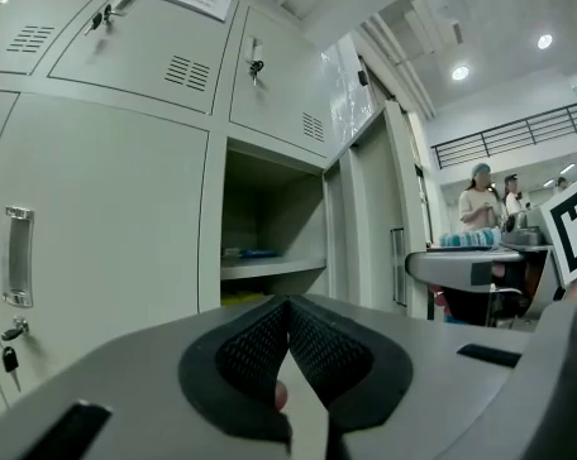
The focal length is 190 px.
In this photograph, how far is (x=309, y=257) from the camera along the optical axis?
51.7cm

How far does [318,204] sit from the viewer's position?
19.17 inches

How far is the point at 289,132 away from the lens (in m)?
0.348

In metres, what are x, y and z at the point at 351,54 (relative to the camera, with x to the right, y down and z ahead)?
(0.842, -2.242, 1.801)

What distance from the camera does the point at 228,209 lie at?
65.4 centimetres

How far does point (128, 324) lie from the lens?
0.172 metres

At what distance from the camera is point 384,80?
3424 millimetres

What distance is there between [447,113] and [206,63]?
7.310 m

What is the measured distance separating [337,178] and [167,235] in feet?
1.110

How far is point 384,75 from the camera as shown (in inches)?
129.21

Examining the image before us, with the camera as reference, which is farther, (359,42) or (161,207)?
(359,42)

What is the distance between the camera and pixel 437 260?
0.525 feet

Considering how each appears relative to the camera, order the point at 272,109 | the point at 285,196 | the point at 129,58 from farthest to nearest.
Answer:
the point at 285,196 → the point at 272,109 → the point at 129,58

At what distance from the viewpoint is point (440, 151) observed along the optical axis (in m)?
4.626

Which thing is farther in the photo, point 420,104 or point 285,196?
point 420,104

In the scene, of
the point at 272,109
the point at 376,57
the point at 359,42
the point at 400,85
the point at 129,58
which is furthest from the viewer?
the point at 400,85

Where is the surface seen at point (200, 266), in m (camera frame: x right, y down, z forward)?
(-0.113, 0.049, 0.234)

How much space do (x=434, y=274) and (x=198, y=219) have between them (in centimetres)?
27.5

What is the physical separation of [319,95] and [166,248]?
502 millimetres

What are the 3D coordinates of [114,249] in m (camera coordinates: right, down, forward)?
(-0.192, 0.028, 0.168)

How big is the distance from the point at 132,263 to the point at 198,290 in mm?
86

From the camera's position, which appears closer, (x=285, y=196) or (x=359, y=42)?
(x=285, y=196)

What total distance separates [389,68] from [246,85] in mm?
4965
